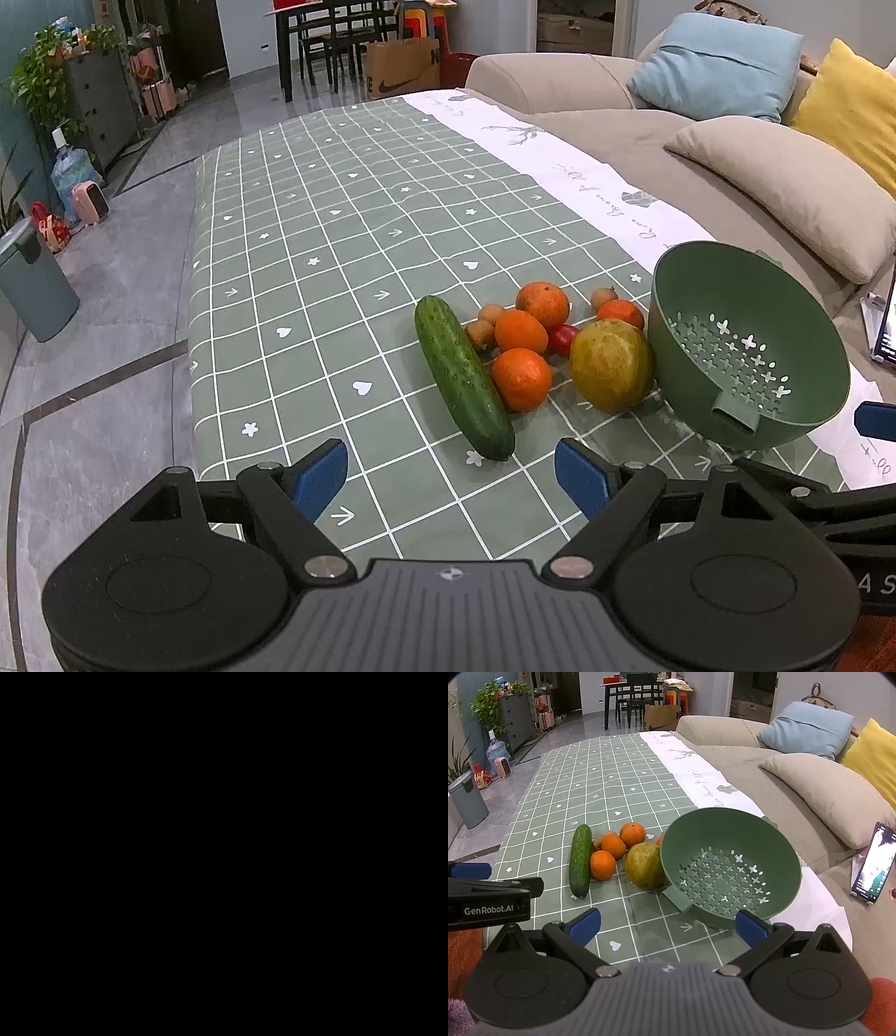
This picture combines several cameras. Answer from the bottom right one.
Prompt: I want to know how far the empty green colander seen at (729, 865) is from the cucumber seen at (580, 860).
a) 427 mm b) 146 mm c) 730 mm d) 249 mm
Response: d

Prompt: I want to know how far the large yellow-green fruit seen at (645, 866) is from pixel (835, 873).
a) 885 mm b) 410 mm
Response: b

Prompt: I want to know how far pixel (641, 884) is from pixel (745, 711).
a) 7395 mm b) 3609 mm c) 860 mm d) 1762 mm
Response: b

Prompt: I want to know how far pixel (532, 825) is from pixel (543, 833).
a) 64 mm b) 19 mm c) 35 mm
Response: a

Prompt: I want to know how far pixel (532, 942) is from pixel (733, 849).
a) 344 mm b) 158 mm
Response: a

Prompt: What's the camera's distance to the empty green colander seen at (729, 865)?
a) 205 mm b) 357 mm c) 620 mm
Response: b

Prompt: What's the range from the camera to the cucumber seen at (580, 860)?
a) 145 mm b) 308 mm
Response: b

